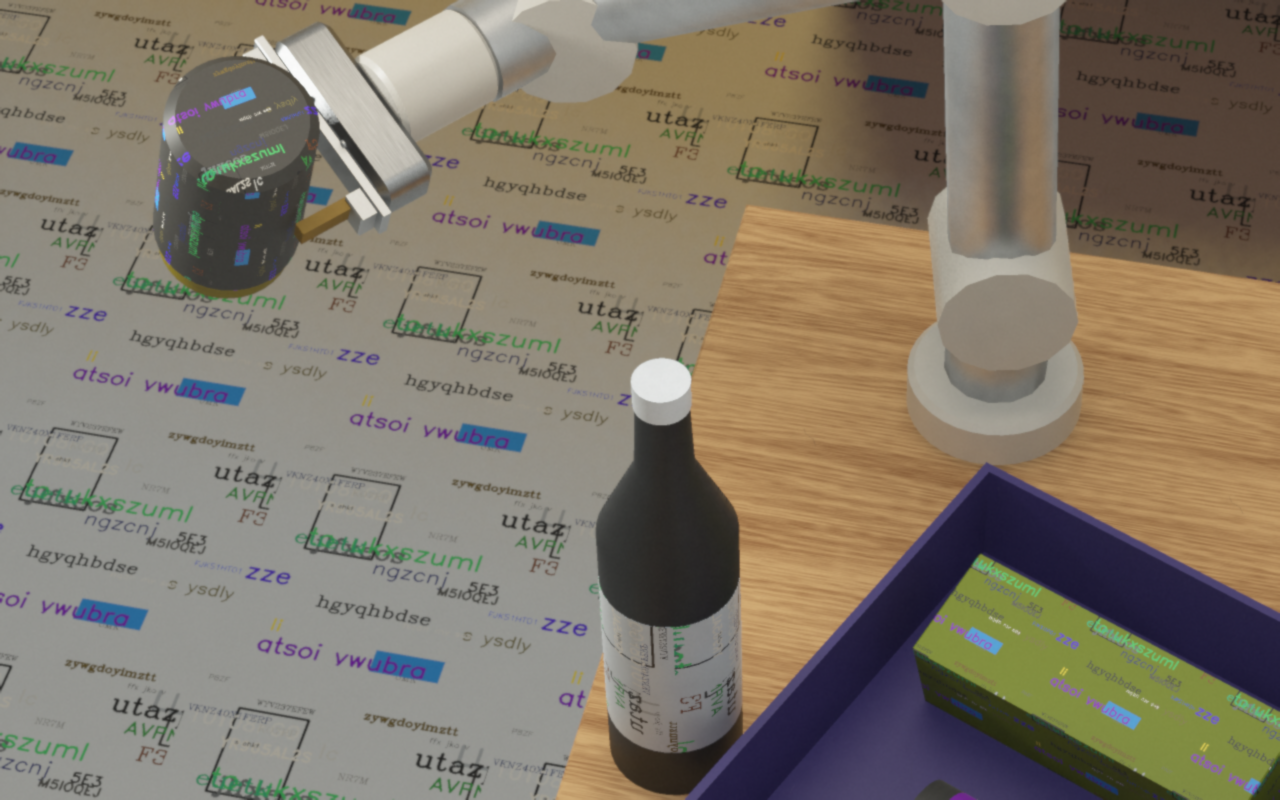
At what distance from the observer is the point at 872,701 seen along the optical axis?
6.340 feet

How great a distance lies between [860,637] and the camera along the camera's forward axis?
189.7cm

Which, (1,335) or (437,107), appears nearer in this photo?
(437,107)

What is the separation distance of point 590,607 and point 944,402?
1052mm

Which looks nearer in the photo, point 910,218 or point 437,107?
point 437,107

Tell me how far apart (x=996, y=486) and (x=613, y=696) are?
265 millimetres

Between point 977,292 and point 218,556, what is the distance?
1311 mm

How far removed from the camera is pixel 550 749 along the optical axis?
294.8 centimetres

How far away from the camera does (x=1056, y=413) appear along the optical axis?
2.036 meters

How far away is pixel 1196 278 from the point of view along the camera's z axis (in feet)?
7.070

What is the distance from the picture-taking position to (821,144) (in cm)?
345.4

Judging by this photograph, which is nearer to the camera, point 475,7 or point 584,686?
point 475,7

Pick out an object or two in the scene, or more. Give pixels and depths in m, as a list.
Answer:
- jar [233, 175]: 1.851 m

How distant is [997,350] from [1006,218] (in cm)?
9.6

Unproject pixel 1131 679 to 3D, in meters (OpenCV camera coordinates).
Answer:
(0.268, 0.152, 1.844)

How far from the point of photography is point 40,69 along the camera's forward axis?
3572mm

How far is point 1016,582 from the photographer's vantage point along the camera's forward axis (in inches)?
74.30

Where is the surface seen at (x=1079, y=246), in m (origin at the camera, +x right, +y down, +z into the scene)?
(0.434, -0.152, 3.342)
